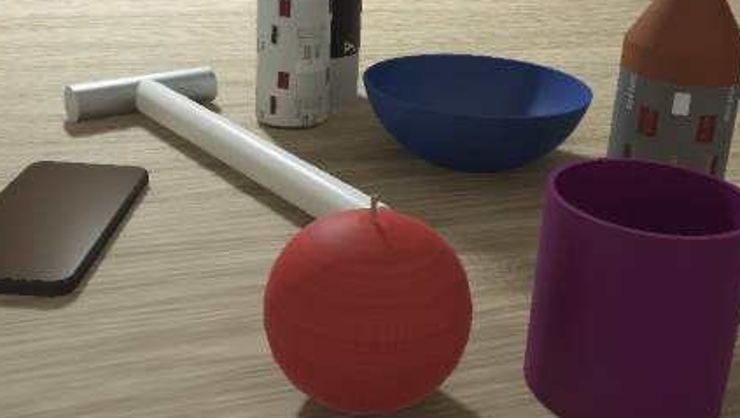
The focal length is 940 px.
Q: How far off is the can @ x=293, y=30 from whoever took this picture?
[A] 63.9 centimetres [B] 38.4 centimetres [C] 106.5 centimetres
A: [A]
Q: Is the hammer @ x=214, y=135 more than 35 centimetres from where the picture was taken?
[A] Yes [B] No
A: [A]
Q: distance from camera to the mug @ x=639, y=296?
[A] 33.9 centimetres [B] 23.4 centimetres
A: [A]
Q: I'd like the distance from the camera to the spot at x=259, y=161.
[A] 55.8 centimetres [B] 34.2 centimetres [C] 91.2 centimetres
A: [A]
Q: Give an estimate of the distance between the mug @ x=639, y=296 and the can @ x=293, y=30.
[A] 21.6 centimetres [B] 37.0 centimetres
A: [B]
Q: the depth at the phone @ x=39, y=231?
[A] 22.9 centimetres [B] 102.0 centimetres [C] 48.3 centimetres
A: [C]
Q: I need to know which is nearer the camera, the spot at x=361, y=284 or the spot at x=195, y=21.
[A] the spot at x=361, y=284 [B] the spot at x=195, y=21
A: [A]
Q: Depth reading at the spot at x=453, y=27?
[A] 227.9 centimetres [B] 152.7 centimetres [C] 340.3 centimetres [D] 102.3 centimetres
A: [D]
